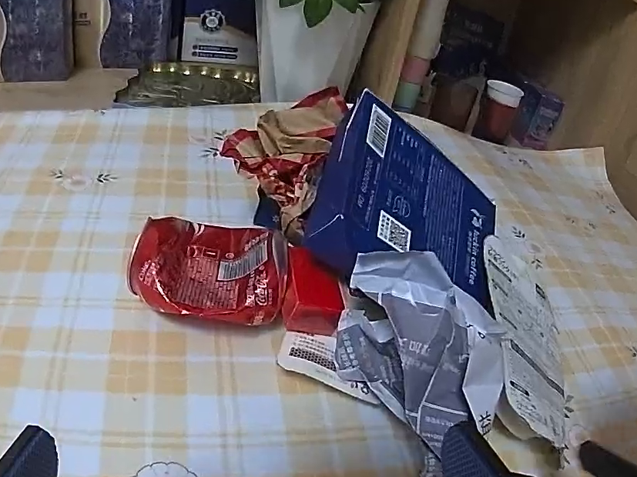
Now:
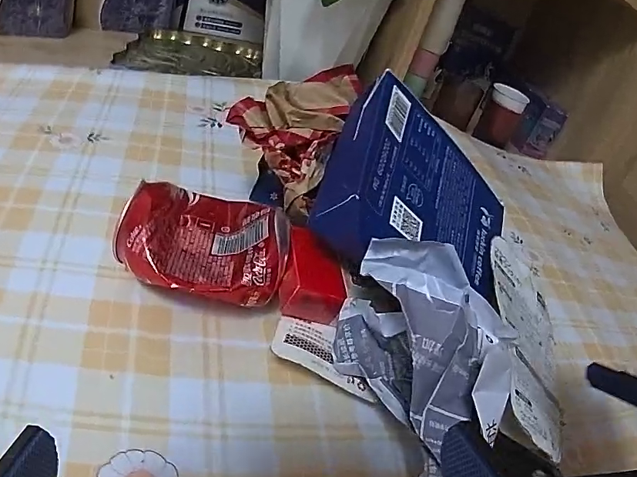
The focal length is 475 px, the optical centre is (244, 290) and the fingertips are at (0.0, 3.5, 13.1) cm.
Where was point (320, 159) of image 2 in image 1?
[312, 181]
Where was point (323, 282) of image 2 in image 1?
[321, 297]
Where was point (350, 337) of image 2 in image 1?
[350, 345]
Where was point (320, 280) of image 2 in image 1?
[318, 295]
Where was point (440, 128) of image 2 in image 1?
[425, 137]
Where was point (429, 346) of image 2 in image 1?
[416, 348]
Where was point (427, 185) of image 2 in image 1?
[414, 195]
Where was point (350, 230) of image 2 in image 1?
[340, 247]
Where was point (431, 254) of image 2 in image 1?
[414, 262]
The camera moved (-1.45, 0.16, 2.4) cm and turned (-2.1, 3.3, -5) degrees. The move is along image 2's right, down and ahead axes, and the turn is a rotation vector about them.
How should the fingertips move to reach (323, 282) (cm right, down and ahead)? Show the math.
Match in image 1: (321, 297)
Lens distortion: small
Without the rotation = (321, 297) rotated by (2.1, -3.3, 5) degrees = (293, 285)
Disparity in x = 293 - 323 = -30 px
Pixels from centre = 293 - 244 = 49 px
Depth = (focal length × move right - pixels from centre × move ahead) / disparity = (475 × (-1.45) - 49 × 2.4) / (-30) = (-688.75 - 117.6) / (-30) = -806.35 / (-30) = 26.9 cm
Right of the camera = (x - centre x) × depth / focal length = (323 - 244) × 26.9 / 475 = 4.5 cm
Down from the camera = (y - centre y) × depth / focal length = (282 - 290) × 26.9 / 475 = -0.5 cm
Offset = (right, down, depth) - fingertips = (4.5, -0.5, 26.9) - (0.0, 3.5, 13.1) = (4.5, -4.0, 13.8) cm
Between the fingers? no
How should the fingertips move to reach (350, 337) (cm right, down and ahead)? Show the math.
Match in image 1: (350, 345)
Lens distortion: small
Without the rotation = (350, 345) rotated by (2.1, -3.3, 5) degrees = (317, 335)
Disparity in x = 317 - 350 = -33 px
Pixels from centre = 317 - 244 = 73 px
Depth = (focal length × move right - pixels from centre × move ahead) / disparity = (475 × (-1.45) - 73 × 2.4) / (-33) = (-688.75 - 175.2) / (-33) = -863.95 / (-33) = 26.2 cm
Right of the camera ≈ 6.0 cm
Down from the camera ≈ 2.6 cm
Offset = (right, down, depth) - fingertips = (6.0, 2.6, 26.2) - (0.0, 3.5, 13.1) = (6.0, -0.9, 13.1) cm
Between the fingers? no
